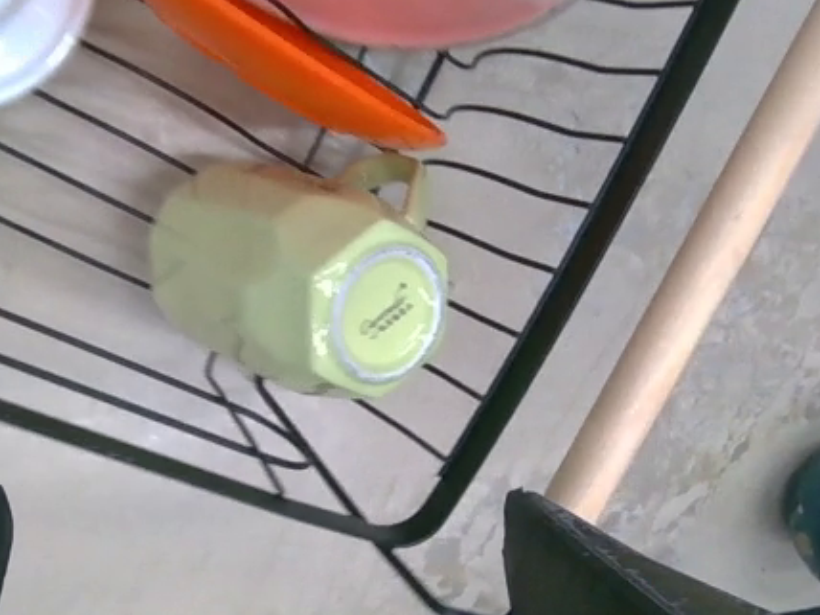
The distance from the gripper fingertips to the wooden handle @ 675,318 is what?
Around 16.7 cm.

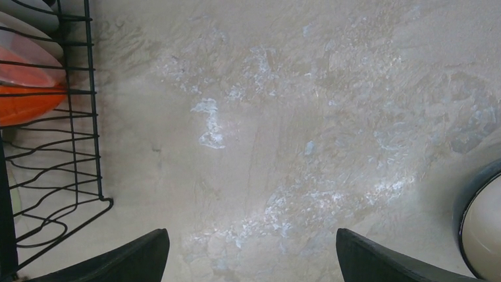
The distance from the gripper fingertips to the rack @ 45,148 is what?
Around 39.9 cm.

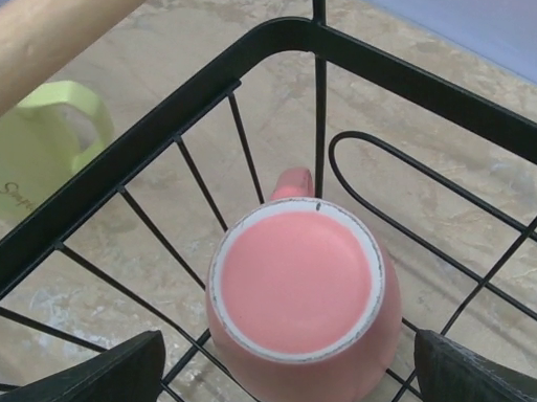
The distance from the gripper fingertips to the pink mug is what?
Around 1.6 cm.

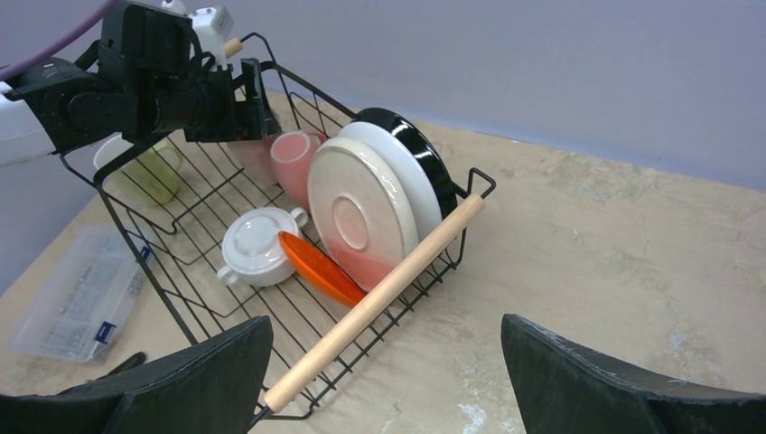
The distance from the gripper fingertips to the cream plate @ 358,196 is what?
Around 32.0 cm.

